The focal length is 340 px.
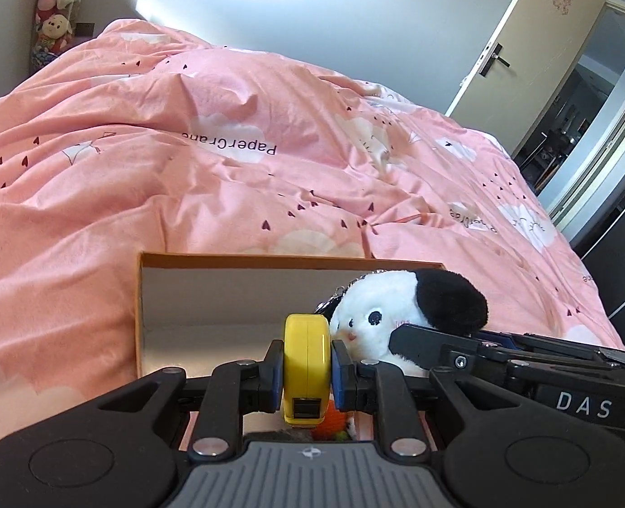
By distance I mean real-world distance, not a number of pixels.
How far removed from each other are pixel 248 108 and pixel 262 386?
54.4 centimetres

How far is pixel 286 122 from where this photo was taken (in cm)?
57.1

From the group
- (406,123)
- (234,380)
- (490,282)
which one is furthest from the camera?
(406,123)

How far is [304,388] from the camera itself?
0.128 metres

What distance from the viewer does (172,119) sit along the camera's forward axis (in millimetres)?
516

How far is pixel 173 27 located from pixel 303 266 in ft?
6.256

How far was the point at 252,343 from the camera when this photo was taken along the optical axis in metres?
0.328

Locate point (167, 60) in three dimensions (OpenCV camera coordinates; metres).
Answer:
(-0.323, -0.440, 0.619)

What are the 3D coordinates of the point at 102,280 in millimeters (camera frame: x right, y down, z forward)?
(-168, 20, 232)

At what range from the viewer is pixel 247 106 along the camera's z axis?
54.2 cm

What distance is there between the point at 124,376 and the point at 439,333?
22.2 centimetres

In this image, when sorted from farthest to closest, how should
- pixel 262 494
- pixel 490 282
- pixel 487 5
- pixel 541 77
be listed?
1. pixel 541 77
2. pixel 487 5
3. pixel 490 282
4. pixel 262 494

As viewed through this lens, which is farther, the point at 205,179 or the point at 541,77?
the point at 541,77

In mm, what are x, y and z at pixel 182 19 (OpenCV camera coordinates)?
(-711, -1309, 1440)

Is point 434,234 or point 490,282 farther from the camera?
point 434,234

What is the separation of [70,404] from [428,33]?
86.12 inches

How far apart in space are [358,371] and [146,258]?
174mm

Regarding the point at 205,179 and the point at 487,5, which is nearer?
the point at 205,179

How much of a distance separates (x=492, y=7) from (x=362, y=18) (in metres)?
0.834

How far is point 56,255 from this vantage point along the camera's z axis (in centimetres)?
22.0

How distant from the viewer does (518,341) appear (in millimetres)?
161

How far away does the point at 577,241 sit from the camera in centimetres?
166.3

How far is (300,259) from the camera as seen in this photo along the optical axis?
271 mm
